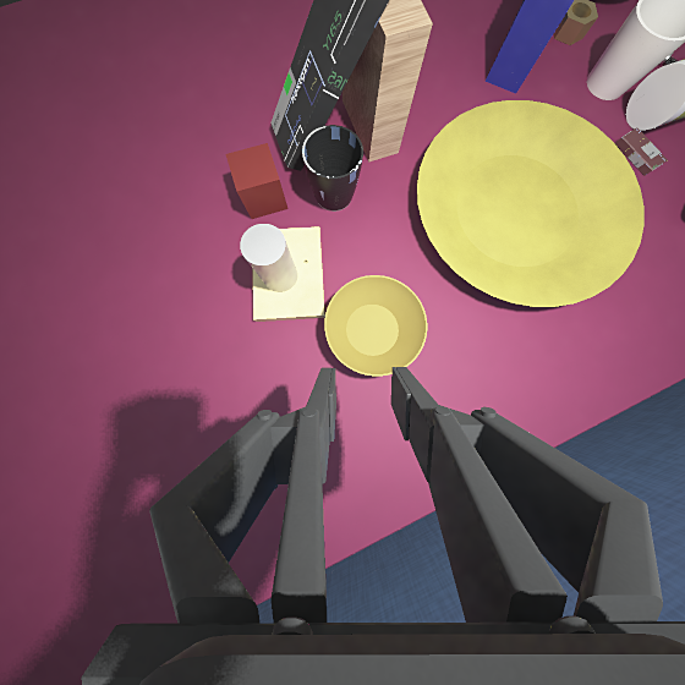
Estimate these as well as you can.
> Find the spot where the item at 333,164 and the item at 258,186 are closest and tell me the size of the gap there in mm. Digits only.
28
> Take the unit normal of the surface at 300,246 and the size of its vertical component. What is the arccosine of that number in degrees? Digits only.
0
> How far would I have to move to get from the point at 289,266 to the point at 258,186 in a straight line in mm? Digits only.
93
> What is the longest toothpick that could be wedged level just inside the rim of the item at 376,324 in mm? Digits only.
95
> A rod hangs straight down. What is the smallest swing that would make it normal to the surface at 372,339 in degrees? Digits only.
0
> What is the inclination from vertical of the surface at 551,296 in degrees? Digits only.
66
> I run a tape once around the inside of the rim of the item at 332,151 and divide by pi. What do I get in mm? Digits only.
54
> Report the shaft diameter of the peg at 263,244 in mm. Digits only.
37
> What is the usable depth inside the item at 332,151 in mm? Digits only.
54
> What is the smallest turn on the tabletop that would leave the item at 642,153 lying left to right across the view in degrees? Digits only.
57
